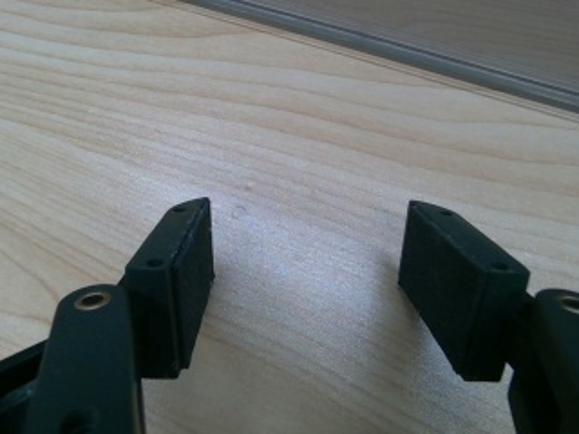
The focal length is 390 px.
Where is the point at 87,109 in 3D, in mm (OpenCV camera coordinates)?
(-73, -39, 139)

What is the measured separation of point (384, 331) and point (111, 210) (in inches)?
3.46

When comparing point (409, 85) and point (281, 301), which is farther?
point (409, 85)

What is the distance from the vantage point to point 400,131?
5.46 inches

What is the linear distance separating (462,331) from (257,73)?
4.63 inches

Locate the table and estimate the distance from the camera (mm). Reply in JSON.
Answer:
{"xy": [28, 116], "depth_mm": 137}

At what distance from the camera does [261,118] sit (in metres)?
0.140

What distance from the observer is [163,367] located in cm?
7.0

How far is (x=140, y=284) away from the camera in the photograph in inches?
2.62

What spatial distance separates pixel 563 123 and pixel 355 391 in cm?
12.1

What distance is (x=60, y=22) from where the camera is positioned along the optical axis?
0.162 m

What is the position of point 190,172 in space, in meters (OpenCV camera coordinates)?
(-0.032, -0.014, 0.127)

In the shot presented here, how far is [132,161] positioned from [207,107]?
33 mm

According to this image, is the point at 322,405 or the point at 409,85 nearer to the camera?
the point at 322,405

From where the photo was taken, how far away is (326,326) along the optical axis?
10.6cm

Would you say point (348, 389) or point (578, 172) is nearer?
point (348, 389)

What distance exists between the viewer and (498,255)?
0.070m

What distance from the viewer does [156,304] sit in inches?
2.65
